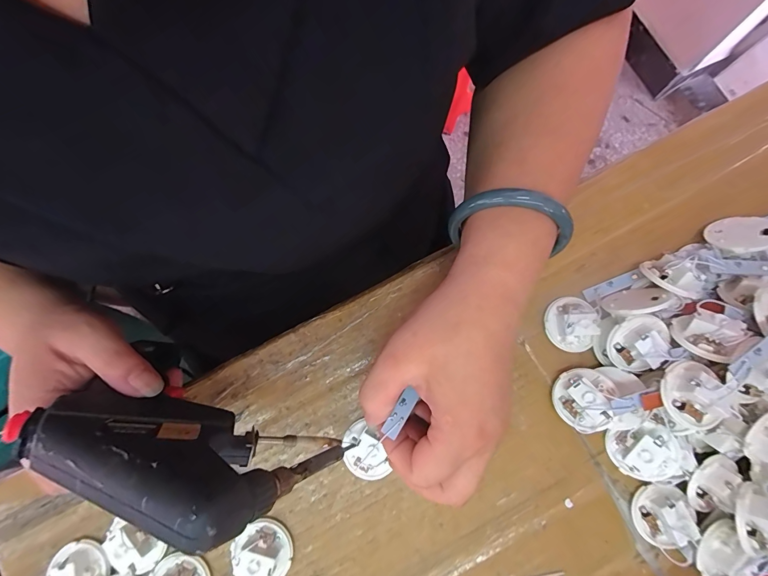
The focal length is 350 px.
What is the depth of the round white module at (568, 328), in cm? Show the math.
Edge pixels: (543, 320), (600, 320)
True size ≈ 4.0 cm
Size in pixels = 600 - 543 = 57 px
Depth = focal length × true size / size in pixels = 350 × 4.0 / 57 = 24.6 cm
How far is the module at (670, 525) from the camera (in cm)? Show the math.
Edge pixels: (633, 495), (695, 557)
True size ≈ 5.5 cm
Size in pixels = √((695 - 633)² + (557 - 495)²) = 88 px
Depth = focal length × true size / size in pixels = 350 × 5.5 / 88 = 21.9 cm
